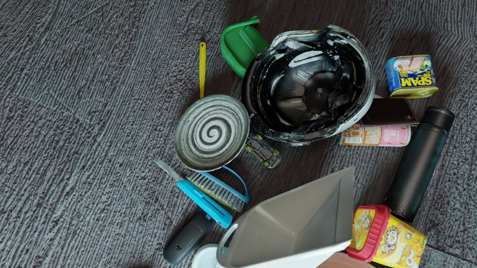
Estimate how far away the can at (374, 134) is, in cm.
82.4
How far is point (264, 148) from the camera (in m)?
0.81
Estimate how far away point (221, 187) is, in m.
0.77
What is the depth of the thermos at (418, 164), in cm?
80.2
